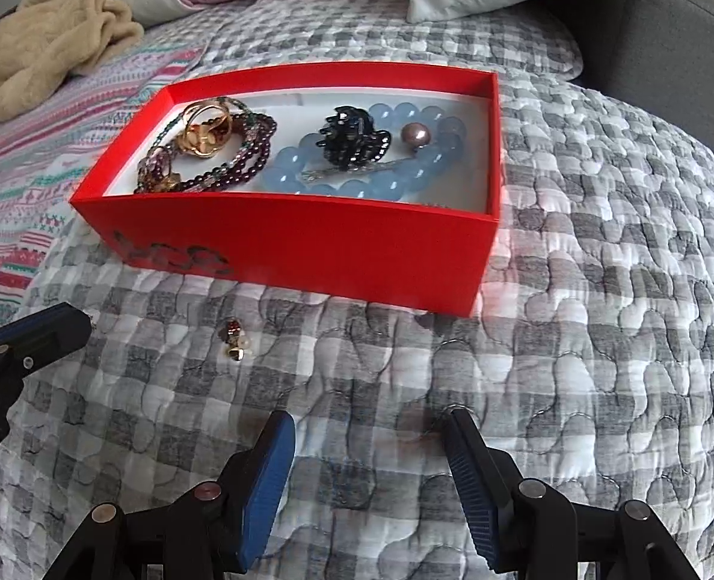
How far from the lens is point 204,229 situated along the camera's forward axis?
12.9cm

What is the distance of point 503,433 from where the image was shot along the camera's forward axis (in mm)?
116

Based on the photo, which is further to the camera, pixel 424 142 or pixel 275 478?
pixel 424 142

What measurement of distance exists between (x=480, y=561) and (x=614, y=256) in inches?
5.72

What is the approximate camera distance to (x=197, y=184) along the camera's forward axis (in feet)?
0.428

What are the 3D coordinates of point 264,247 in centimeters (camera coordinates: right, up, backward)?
(-3.4, 1.6, -13.2)

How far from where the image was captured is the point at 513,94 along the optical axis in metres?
0.220

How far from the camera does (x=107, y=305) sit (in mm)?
167

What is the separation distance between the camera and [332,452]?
0.120 metres

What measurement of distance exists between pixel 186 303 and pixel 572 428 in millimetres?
173

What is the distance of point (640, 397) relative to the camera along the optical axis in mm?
112

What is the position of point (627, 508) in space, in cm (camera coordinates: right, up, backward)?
(6.2, -4.8, -5.6)

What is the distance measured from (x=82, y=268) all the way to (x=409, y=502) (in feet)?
0.731

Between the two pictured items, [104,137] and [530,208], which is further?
[104,137]

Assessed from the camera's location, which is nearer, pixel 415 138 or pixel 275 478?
pixel 275 478

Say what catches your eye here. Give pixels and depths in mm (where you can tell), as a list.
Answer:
- box (311, 247): 125 mm
- beige throw (41, 45)

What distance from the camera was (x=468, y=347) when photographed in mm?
134

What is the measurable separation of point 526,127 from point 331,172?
0.146 meters
